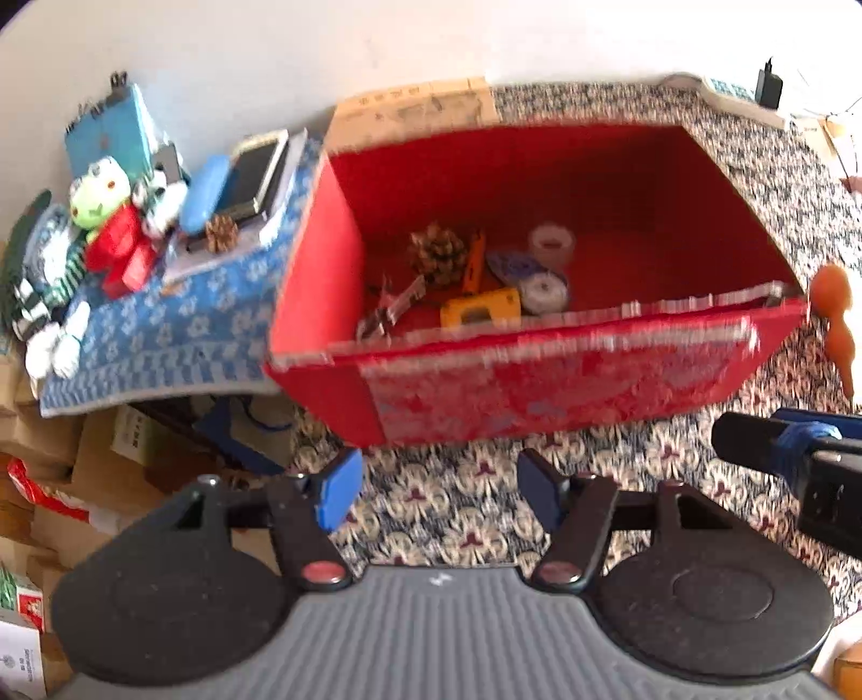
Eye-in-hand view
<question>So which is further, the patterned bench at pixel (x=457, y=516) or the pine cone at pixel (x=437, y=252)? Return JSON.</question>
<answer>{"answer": "pine cone"}</answer>
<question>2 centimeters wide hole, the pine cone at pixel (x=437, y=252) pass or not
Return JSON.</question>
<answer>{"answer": false}</answer>
